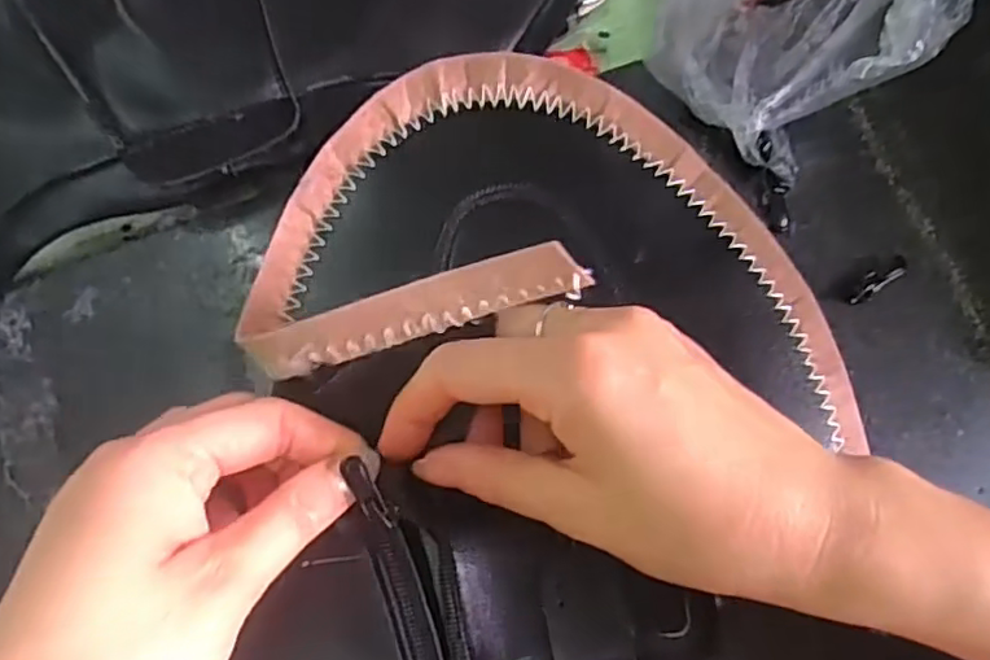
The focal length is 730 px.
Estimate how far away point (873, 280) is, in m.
0.29
